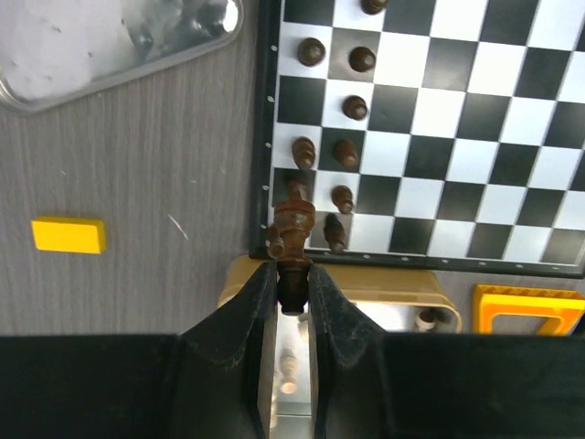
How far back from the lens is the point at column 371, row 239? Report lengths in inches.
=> Approximately 12.2 inches.
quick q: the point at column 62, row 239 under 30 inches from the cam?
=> Yep.
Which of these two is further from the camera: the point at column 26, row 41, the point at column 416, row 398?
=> The point at column 26, row 41.
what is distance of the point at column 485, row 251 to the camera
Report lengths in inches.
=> Approximately 12.5 inches.
